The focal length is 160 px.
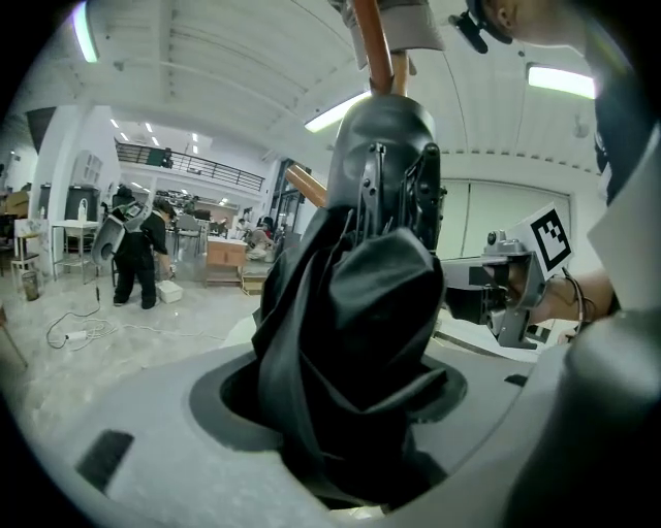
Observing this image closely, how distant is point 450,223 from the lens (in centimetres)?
217.8

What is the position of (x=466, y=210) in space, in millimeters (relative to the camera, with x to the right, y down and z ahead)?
(2224, -840, 1989)

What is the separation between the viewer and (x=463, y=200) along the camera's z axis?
2.015 meters

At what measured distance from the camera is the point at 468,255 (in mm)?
1978

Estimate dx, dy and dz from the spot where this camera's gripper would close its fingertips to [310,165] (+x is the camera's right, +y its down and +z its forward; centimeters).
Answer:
(-46.1, -231.4, 316.3)

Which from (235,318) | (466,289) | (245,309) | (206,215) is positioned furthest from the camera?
(206,215)

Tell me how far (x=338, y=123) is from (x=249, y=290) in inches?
116.82

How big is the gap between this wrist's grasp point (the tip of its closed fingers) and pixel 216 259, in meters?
2.601

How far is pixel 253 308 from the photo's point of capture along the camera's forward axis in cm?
190.4

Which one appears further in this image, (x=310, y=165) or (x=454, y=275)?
(x=310, y=165)

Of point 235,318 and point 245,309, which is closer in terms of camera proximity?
point 235,318

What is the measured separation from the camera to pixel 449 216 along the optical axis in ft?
7.176

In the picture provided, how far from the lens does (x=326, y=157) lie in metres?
3.097

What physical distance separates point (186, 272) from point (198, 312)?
118.4cm

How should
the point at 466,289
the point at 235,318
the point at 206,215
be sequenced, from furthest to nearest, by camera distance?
the point at 206,215, the point at 235,318, the point at 466,289

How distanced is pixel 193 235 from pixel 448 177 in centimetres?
485.6

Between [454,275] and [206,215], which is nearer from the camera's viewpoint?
[454,275]

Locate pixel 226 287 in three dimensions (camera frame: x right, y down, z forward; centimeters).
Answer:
(-171.4, 41.8, 230.1)

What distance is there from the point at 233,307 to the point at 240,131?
3.220 metres

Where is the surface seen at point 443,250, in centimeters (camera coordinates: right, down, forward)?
(190.1, -20.3, 226.4)

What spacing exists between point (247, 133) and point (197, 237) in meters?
2.272

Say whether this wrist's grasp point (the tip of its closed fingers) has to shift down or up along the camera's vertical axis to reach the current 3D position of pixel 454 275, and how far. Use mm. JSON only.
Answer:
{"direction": "up", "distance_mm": 39}

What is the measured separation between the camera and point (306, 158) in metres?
3.116

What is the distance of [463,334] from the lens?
5.645 ft

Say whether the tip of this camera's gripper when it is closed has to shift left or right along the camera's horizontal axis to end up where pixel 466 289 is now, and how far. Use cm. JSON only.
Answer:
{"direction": "right", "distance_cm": 13.5}

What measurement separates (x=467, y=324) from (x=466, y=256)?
1.047 m

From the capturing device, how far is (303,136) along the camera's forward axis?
2.415 meters
